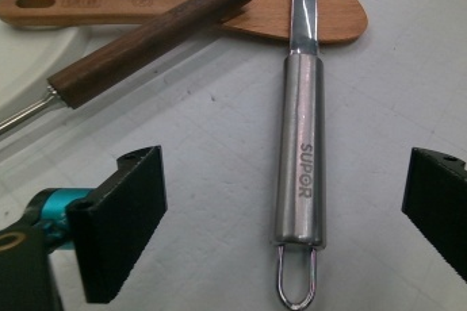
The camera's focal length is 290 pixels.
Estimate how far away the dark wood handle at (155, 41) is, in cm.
14.5
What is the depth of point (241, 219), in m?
0.12
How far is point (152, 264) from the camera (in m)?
0.11
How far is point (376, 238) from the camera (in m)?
0.12
